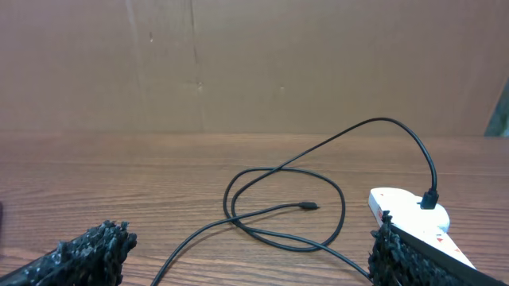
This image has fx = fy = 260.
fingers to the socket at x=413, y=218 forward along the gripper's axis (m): 0.153
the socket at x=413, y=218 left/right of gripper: right
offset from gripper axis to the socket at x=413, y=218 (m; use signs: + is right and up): [0.179, -0.125]
